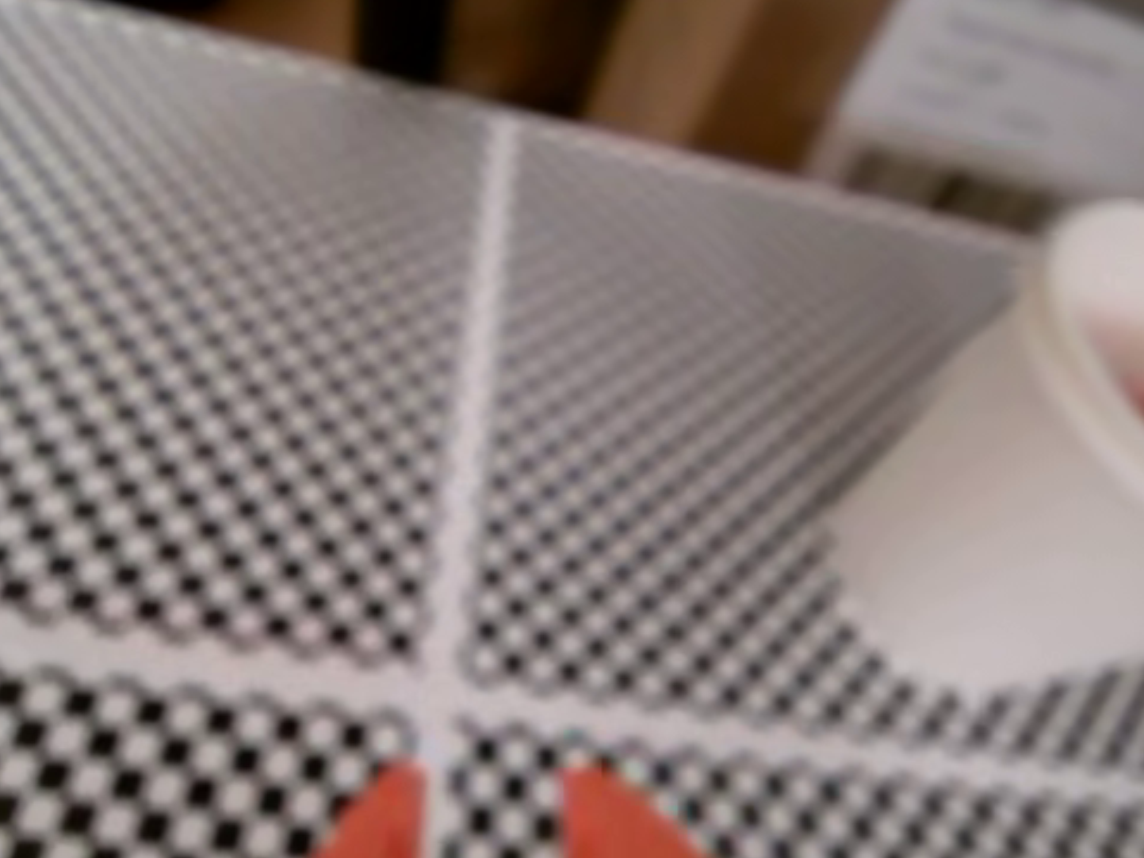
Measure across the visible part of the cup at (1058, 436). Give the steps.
Physical size ~ 9.3 cm
Endpoints: (1058, 224), (1058, 676)
Apparent size = 676 - 224 = 452 px
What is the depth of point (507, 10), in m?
0.907
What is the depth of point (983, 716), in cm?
20.8
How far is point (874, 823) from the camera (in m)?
0.187
